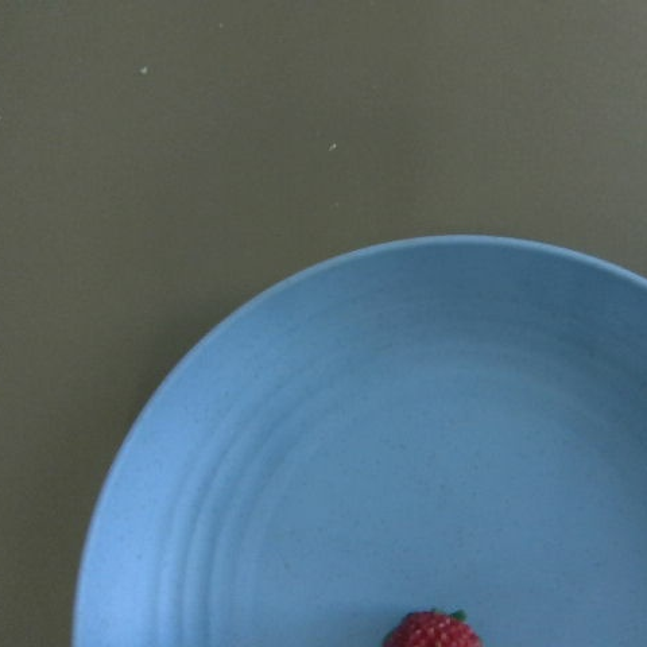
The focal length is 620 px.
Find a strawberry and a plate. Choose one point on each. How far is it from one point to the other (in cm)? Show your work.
Strawberry: pixel (433, 627), depth: about 19.0 cm
Plate: pixel (496, 427), depth: about 19.9 cm
Gap in the image plane: about 6.3 cm
Depth gap = 19.9 - 19.0 = 0.9 cm
Straight-line distance = sqrt(gap in the image plane^2 + depth gap^2) = sqrt(6.3^2 + 0.9^2) = 6.4 cm
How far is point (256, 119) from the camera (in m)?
0.235
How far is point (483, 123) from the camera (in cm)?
22.0
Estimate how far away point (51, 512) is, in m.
0.224
